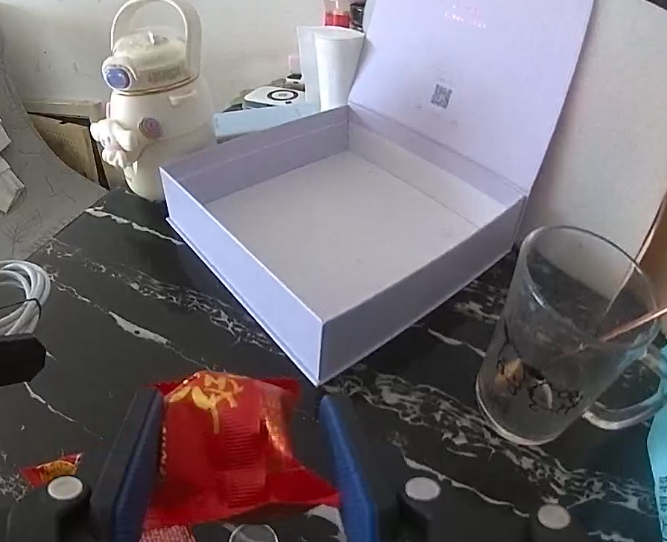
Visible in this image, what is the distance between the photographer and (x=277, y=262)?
0.363 m

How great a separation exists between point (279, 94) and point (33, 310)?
1.664 feet

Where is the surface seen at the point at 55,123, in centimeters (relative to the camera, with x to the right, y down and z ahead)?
(-65.5, -37.0, 91.9)

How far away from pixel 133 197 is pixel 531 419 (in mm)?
405

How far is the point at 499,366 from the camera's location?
0.781 ft

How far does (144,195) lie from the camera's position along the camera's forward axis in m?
0.414

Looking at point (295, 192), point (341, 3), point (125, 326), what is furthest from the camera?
point (341, 3)

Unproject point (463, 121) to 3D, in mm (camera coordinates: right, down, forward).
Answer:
(120, -130, 381)

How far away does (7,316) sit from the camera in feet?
0.476

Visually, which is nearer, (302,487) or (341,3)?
(302,487)

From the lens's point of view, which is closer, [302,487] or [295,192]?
[302,487]

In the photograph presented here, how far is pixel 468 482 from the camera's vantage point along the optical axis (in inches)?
9.39

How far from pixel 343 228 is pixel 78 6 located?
2.589 ft

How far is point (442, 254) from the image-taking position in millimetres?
295

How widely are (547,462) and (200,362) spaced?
0.775 feet

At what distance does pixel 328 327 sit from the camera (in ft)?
0.819

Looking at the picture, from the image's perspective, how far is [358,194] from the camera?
0.438 meters
